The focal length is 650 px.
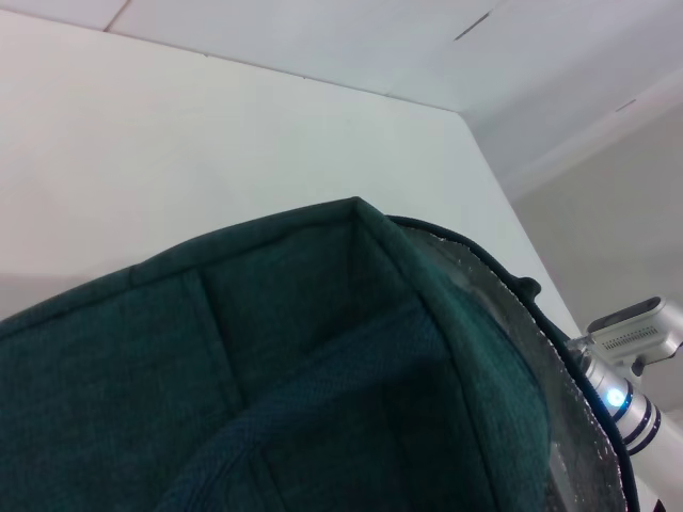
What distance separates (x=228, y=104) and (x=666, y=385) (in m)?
1.418

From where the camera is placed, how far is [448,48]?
72.0 centimetres

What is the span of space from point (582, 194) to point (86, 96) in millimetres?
1339

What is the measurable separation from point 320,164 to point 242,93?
0.314 ft

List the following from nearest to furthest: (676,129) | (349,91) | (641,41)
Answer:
1. (349,91)
2. (641,41)
3. (676,129)

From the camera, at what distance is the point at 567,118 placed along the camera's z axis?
1167mm

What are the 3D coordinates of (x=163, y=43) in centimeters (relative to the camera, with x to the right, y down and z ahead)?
(-13.1, -16.6, 50.2)

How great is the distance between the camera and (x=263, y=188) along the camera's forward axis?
20.49 inches

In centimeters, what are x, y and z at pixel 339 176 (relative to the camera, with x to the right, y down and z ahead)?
(0.5, -7.9, 61.7)

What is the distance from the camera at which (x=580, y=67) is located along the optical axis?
0.944m

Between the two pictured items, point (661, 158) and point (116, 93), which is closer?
point (116, 93)

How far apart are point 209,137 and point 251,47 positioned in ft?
0.355

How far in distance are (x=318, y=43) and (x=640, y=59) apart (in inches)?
25.60

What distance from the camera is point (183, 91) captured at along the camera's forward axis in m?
0.501

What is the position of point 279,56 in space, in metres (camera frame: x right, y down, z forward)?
(-0.051, -0.184, 0.589)

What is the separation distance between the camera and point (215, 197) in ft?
1.549

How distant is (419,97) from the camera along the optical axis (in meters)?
0.821

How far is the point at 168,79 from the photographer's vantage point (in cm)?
49.3

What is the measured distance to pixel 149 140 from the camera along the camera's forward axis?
1.474 feet

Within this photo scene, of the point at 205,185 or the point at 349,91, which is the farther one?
the point at 349,91

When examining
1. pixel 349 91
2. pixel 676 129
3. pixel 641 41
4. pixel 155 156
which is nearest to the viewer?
pixel 155 156

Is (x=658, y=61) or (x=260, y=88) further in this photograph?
(x=658, y=61)

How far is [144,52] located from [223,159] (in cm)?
9.6
